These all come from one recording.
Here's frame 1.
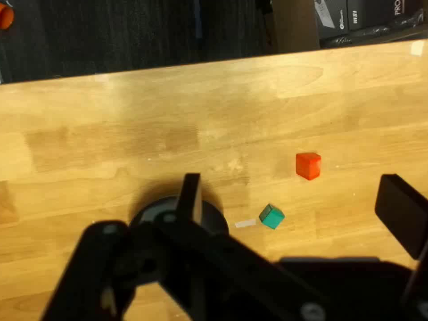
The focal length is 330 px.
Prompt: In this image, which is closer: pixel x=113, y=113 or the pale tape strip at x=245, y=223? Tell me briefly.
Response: Pixel x=113, y=113, it seems.

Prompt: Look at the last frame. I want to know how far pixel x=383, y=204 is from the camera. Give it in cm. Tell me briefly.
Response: 15.3cm or so.

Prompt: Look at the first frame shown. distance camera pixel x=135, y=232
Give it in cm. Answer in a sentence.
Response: It's roughly 11.5cm from the lens.

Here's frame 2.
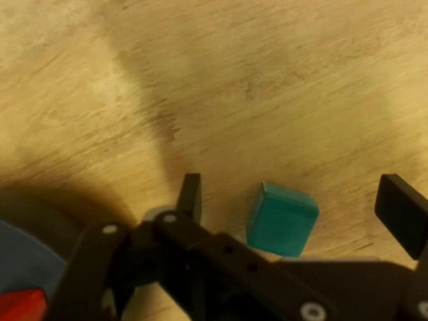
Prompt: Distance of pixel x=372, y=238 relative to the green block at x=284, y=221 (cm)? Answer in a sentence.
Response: I'd say 6.9cm.

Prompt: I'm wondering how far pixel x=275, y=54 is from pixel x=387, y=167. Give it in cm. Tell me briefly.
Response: Best guess: 9.7cm.

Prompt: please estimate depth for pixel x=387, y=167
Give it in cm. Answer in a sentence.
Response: I'd say 19.4cm.

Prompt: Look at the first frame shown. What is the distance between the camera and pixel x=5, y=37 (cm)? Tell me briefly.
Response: Roughly 142.2cm from the viewpoint.

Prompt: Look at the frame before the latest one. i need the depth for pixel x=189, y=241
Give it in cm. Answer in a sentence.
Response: That's 9.8cm.

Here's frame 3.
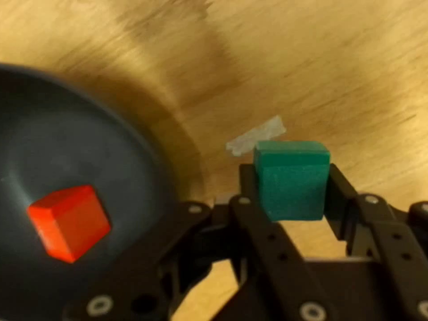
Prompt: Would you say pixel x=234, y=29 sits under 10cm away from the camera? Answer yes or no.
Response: no

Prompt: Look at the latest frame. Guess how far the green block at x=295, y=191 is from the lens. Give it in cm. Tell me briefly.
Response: About 15.1cm.

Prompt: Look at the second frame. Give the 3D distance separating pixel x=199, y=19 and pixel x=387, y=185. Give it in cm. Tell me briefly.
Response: 13.1cm

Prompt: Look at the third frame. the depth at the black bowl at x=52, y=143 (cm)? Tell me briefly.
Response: About 23.6cm.

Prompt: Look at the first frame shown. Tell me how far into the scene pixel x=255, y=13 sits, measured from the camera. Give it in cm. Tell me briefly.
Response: 150.8cm, roughly.

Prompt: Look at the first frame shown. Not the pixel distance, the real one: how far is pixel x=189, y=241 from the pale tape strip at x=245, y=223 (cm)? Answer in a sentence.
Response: I'd say 53.5cm.

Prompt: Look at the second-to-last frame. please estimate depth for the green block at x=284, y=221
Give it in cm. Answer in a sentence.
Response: It's roughly 18.3cm from the lens.

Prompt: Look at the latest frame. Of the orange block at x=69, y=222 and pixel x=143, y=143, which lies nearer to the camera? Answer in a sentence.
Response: It looks like pixel x=143, y=143 is nearer.

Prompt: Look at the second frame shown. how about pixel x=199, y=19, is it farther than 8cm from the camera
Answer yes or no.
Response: yes

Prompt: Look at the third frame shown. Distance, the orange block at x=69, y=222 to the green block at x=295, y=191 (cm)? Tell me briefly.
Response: About 15.5cm apart.

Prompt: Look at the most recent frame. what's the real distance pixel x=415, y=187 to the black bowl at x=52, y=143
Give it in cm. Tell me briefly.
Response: 25.6cm or so.

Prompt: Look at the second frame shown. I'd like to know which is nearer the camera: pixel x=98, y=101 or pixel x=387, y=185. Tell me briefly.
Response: Pixel x=387, y=185, I think.

